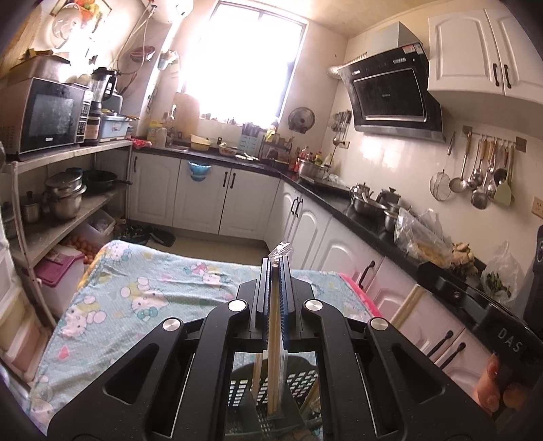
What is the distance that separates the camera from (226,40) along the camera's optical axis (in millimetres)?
1688

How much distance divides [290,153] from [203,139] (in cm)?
90.2

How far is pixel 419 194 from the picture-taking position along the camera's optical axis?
1.028m

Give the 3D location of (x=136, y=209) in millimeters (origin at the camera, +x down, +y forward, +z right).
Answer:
(-58, 1502, -1129)

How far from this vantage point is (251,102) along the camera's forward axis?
79.75 inches

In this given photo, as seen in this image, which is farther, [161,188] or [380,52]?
[161,188]

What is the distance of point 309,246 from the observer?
3.794 feet

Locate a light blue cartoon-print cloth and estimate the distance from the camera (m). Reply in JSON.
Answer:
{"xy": [136, 288], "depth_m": 0.384}

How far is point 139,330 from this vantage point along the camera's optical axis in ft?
0.953

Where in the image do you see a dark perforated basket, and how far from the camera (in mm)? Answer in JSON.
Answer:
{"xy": [239, 390], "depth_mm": 190}

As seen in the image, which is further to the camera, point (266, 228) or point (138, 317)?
point (266, 228)

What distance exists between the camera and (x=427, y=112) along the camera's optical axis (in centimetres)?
84.2

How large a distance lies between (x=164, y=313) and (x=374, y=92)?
1677mm

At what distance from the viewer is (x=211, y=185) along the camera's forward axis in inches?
63.02

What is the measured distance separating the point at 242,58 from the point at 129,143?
1534 mm

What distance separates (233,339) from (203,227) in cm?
175.6

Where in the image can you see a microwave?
(44, 115)

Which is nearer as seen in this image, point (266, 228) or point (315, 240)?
point (315, 240)

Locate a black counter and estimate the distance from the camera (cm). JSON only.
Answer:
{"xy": [373, 227], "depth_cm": 76.7}

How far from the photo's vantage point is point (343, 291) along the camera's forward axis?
24.16 inches

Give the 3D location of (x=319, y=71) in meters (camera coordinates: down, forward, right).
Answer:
(-1.689, 1.961, 0.561)
